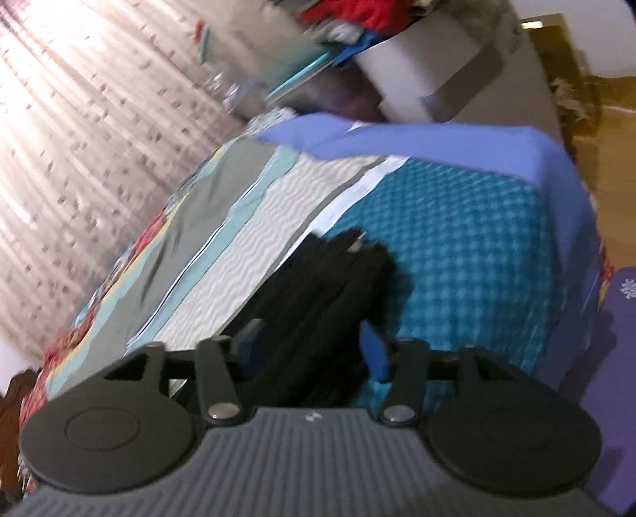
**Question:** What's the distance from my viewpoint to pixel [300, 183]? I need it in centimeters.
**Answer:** 48.4 centimeters.

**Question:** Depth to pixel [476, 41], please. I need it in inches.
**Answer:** 10.8 inches.

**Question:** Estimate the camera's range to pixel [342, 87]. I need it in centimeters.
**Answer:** 47.7 centimeters.

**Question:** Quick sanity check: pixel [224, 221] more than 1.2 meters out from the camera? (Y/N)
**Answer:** N.

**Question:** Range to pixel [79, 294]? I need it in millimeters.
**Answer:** 1225 millimeters.

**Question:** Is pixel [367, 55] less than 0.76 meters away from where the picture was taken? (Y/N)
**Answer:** Y.

